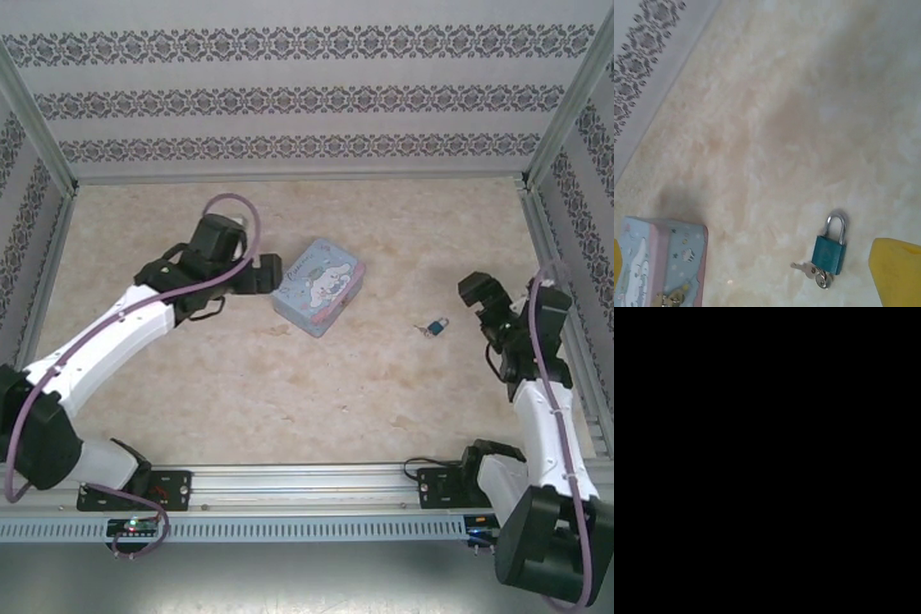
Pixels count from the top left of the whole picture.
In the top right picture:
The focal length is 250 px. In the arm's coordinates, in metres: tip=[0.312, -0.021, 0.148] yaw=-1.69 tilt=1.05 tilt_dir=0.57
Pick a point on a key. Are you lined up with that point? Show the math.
Key: at (813, 272)
Spot straight below the gripper: (888, 239)
Gap right in the picture ≈ -0.066 m
Gap up in the picture ≈ -0.028 m
Picture right, in the arm's axes = (cos(yaw), sin(yaw)) = (cos(-1.69), sin(-1.69)) = (-0.119, -0.993)
Picture up, in the arm's axes = (-sin(yaw), cos(yaw)) = (0.993, -0.119)
Move = gap right · picture right + gap up · picture up = -0.066 · (-0.119, -0.993) + (-0.028) · (0.993, -0.119) = (-0.020, 0.069) m
Goal = tip + move = (0.312, -0.021) + (-0.020, 0.069) = (0.292, 0.048) m
Distance to move = √((-0.020)² + 0.069²) = 0.072 m
Lined up (within 0.02 m)? 0.072 ≥ 0.02, so no
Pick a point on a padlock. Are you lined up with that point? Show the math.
Padlock: at (828, 252)
Spot straight below the gripper: (888, 239)
Gap right in the picture ≈ -0.044 m
Gap up in the picture ≈ -0.010 m
Picture right, in the arm's axes = (cos(yaw), sin(yaw)) = (cos(-1.69), sin(-1.69)) = (-0.119, -0.993)
Picture up, in the arm's axes = (-sin(yaw), cos(yaw)) = (0.993, -0.119)
Move = gap right · picture right + gap up · picture up = -0.044 · (-0.119, -0.993) + (-0.010) · (0.993, -0.119) = (-0.005, 0.045) m
Goal = tip + move = (0.312, -0.021) + (-0.005, 0.045) = (0.307, 0.024) m
Distance to move = √((-0.005)² + 0.045²) = 0.045 m
Lined up (within 0.02 m)? 0.045 ≥ 0.02, so no
